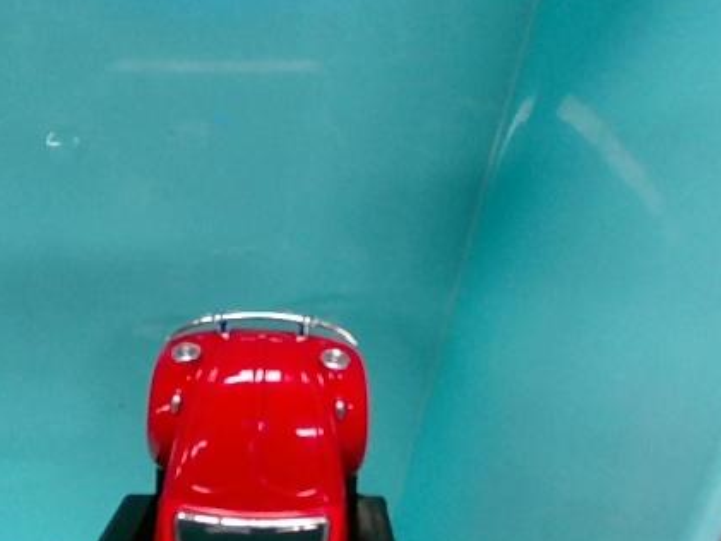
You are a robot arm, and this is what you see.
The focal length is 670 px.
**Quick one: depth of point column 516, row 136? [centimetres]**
19.1 centimetres.

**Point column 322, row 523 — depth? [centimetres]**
12.0 centimetres.

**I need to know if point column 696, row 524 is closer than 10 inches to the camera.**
Yes.

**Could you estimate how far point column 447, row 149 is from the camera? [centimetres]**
19.3 centimetres.

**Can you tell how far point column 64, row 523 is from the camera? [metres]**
0.201 metres.

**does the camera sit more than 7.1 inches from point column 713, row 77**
No.

